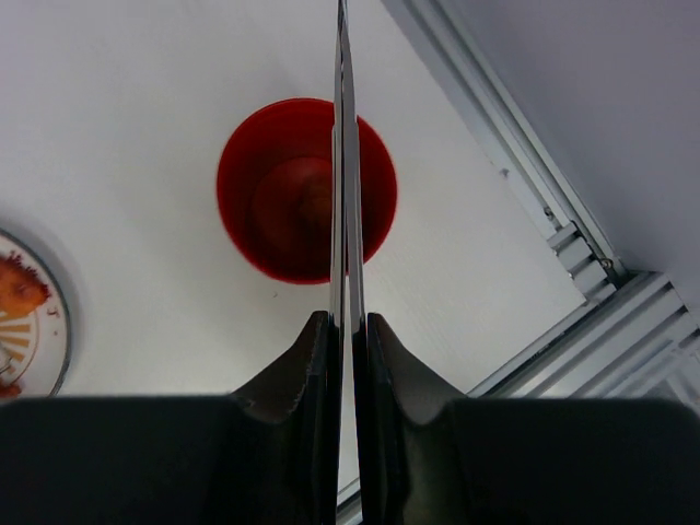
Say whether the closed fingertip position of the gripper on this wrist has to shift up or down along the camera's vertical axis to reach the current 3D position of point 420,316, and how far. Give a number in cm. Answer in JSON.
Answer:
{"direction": "down", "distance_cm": 2.8}

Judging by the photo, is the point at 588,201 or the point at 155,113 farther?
the point at 588,201

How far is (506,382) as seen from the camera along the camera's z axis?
42.0cm

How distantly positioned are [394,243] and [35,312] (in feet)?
1.05

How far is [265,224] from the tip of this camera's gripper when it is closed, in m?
0.26

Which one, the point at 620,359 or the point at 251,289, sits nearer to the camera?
the point at 251,289

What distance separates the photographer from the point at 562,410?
3.4 centimetres

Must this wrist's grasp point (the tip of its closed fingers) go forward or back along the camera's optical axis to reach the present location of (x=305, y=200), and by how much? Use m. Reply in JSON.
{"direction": "forward", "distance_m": 0.239}

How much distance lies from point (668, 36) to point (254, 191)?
12.73 inches

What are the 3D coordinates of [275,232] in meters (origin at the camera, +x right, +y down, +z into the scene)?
(-0.071, -0.031, 0.387)

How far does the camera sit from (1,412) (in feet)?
0.11

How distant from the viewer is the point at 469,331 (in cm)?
41.3

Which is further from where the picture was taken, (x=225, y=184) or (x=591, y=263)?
(x=591, y=263)

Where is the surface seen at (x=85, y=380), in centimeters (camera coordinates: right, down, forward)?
(-23.9, 10.0, 37.7)

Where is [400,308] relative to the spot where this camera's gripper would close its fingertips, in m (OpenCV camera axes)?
(0.046, 0.020, 0.256)

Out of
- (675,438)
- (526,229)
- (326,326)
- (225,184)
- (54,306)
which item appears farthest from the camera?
(526,229)

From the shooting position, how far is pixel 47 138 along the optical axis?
36.6cm

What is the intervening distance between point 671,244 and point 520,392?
195 millimetres

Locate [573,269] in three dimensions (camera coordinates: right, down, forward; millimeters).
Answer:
(225, 2, 437)

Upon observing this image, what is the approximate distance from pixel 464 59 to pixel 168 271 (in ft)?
1.13

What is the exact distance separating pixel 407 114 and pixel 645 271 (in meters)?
0.30

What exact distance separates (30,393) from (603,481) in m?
0.45

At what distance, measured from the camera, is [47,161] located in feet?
1.20

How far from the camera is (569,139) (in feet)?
1.33

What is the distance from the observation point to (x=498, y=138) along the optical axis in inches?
16.63

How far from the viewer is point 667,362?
17.14 inches

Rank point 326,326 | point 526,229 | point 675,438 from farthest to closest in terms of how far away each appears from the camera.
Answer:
point 526,229, point 326,326, point 675,438
